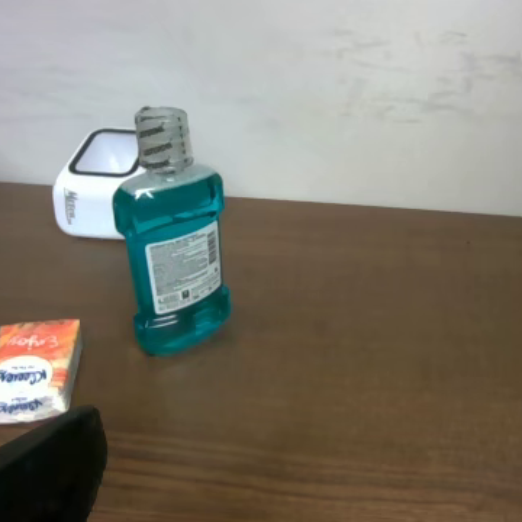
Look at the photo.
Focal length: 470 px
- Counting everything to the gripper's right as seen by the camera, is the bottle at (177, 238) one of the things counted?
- No
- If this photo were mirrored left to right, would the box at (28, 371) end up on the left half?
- No
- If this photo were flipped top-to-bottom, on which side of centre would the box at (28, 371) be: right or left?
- Left
